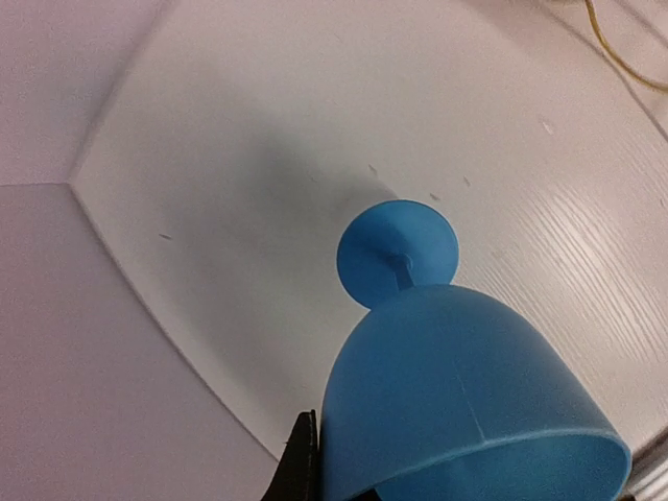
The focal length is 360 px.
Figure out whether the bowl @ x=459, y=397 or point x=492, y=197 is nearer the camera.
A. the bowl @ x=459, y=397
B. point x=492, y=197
A. the bowl @ x=459, y=397
